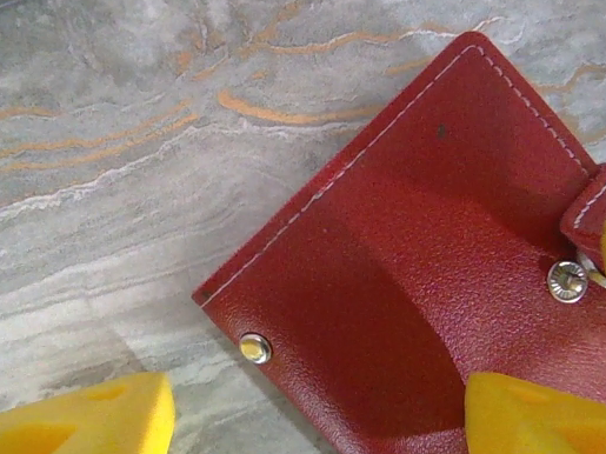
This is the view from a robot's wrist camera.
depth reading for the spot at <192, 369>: 97 mm.
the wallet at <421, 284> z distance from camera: 93 mm.
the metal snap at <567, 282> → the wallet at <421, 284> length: 31 mm.
